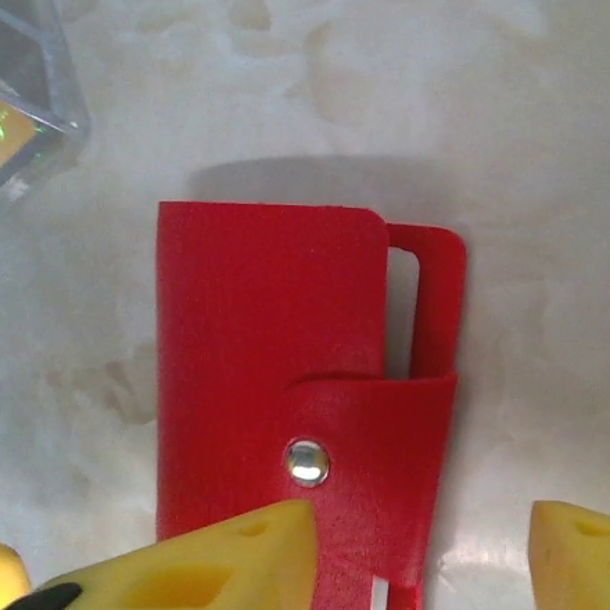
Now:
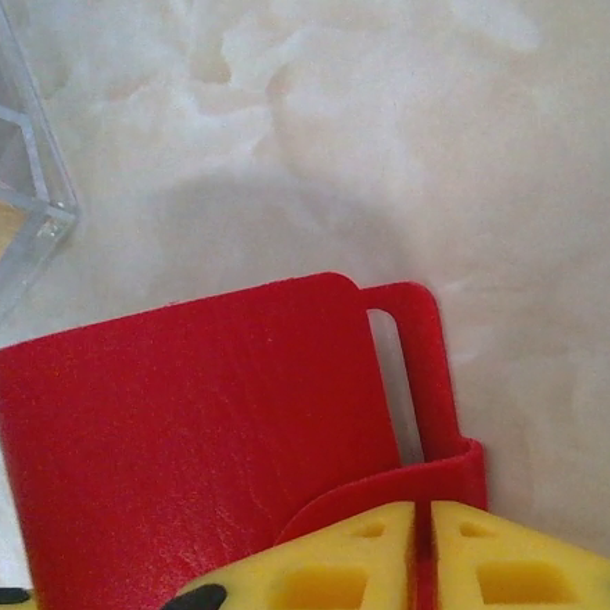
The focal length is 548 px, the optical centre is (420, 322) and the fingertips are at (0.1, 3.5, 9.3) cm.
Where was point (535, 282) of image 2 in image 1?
[523, 221]
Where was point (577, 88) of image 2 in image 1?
[574, 70]
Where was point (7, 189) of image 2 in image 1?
[24, 100]
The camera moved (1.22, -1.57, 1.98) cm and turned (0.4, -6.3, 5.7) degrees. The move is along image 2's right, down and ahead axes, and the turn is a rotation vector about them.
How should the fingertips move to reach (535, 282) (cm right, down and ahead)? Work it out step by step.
Same point in image 1: (523, 221)
Lens distortion: small
With the camera's turn undone = (523, 221) rotated by (-0.4, 6.3, -5.7) degrees = (576, 209)
Shift in y = 209 - 282 = -73 px
Pixels from centre = 209 - 322 = -113 px
Depth = (focal length × move down - pixels from centre × move ahead) / shift = (548 × (-1.57) - (-113) × 1.98) / (-73) = (-860.36 - (-223.74)) / (-73) = -636.62 / (-73) = 8.7 cm
Right of the camera = (x - centre x) × depth / focal length = (535 - 420) × 8.7 / 548 = 1.8 cm
Down from the camera = (y - centre y) × depth / focal length = (282 - 322) × 8.7 / 548 = -0.6 cm
Offset = (right, down, depth) - fingertips = (1.8, -0.6, 8.7) - (0.1, 3.5, 9.3) = (1.7, -4.1, -0.6) cm
Would the fingertips close on that exact spot? no
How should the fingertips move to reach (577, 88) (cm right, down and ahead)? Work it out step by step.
Same point in image 1: (574, 70)
Lens distortion: small
With the camera's turn undone = (574, 70) rotated by (-0.4, 6.3, -5.7) degrees = (614, 48)
Shift in y = 48 - 88 = -40 px
Pixels from centre = 48 - 322 = -274 px
Depth = (focal length × move down - pixels from centre × move ahead) / shift = (548 × (-1.57) - (-274) × 1.98) / (-40) = (-860.36 - (-542.52)) / (-40) = -317.84 / (-40) = 7.9 cm
Right of the camera = (x - centre x) × depth / focal length = (577 - 420) × 7.9 / 548 = 2.3 cm
Down from the camera = (y - centre y) × depth / focal length = (88 - 322) × 7.9 / 548 = -3.4 cm
Offset = (right, down, depth) - fingertips = (2.3, -3.4, 7.9) - (0.1, 3.5, 9.3) = (2.2, -6.9, -1.4) cm
Would the fingertips close on that exact spot? no
